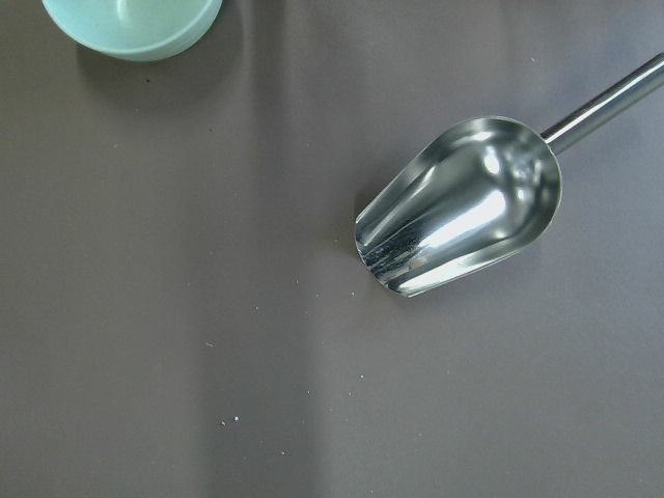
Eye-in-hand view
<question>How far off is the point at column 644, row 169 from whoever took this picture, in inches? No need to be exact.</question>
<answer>The point at column 644, row 169 sits about 14 in away.</answer>
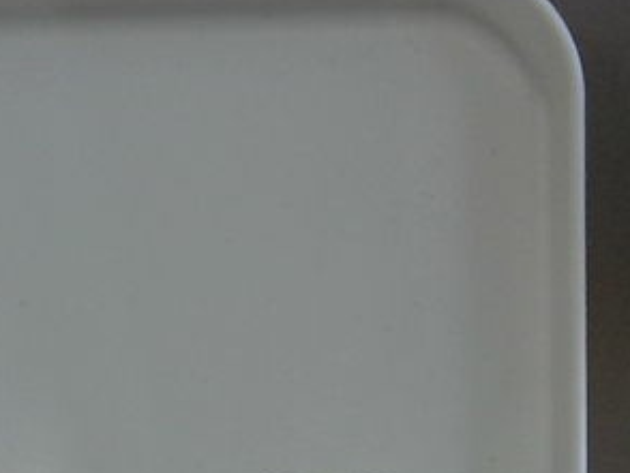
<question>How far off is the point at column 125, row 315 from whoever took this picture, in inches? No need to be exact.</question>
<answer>The point at column 125, row 315 sits about 10 in away.</answer>
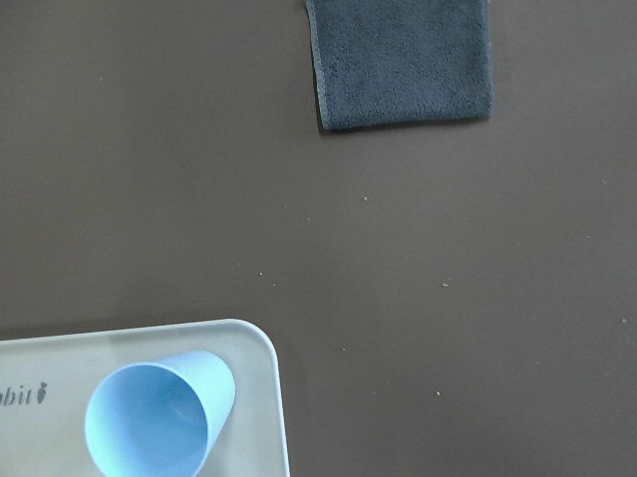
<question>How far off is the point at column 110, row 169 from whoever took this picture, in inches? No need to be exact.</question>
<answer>The point at column 110, row 169 sits about 14 in away.</answer>
